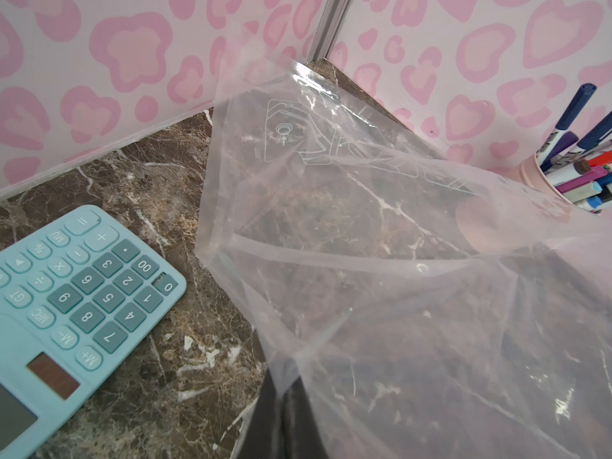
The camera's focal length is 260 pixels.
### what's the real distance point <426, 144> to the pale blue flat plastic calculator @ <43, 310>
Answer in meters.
about 0.589 meters

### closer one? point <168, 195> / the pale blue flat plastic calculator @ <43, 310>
the pale blue flat plastic calculator @ <43, 310>

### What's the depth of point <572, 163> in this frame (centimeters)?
about 31.2 centimeters

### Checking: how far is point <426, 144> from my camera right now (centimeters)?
about 52.4 centimeters

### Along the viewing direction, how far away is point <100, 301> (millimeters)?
about 178 millimeters

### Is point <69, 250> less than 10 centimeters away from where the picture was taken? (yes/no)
no

